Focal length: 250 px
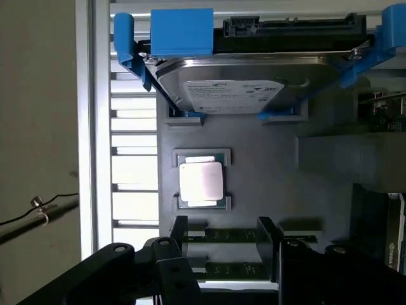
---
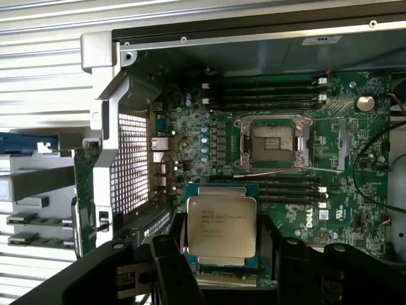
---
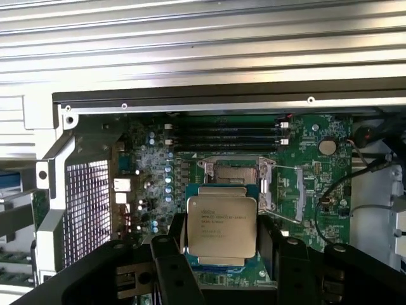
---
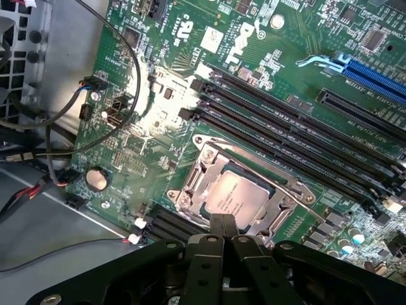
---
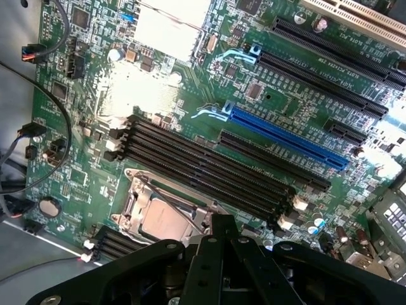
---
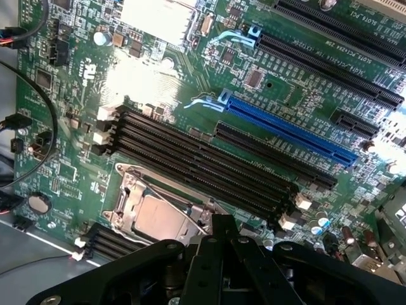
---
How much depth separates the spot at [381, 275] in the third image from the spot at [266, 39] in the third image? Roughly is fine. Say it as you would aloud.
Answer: twenty-six centimetres
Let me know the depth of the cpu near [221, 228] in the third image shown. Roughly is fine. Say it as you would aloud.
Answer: fourteen centimetres
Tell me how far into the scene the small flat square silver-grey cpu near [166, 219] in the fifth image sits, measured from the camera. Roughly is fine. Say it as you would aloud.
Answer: twenty-three centimetres
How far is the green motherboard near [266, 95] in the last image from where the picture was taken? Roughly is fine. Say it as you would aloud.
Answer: sixteen centimetres
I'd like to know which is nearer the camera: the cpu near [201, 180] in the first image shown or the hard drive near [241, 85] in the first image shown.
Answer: the hard drive
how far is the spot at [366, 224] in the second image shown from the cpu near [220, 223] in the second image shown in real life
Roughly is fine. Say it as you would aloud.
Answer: twenty-eight centimetres
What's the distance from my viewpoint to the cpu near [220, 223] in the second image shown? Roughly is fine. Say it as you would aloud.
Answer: fourteen centimetres
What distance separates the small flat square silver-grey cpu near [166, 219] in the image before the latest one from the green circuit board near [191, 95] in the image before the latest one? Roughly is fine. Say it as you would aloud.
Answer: eleven centimetres
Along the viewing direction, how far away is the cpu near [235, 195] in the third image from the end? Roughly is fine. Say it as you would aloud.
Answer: nineteen centimetres
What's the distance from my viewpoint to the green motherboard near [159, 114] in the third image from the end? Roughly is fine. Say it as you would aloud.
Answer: nineteen centimetres
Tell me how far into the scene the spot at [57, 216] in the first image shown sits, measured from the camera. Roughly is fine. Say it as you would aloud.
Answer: forty-eight centimetres
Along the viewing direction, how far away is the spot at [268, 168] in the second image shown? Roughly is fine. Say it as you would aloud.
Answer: thirty-four centimetres
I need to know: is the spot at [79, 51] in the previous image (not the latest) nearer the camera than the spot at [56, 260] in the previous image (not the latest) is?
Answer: yep
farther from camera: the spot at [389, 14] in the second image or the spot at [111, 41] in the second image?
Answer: the spot at [111, 41] in the second image
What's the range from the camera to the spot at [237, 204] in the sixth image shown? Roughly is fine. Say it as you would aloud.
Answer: nineteen centimetres
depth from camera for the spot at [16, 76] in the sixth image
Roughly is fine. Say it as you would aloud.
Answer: nineteen centimetres
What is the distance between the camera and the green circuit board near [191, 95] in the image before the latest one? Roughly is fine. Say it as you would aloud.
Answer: eighteen centimetres
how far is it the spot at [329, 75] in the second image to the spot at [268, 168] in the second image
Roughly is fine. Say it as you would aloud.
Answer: fourteen centimetres
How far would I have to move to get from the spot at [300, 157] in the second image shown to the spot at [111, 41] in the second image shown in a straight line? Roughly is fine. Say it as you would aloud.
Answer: twenty-six centimetres
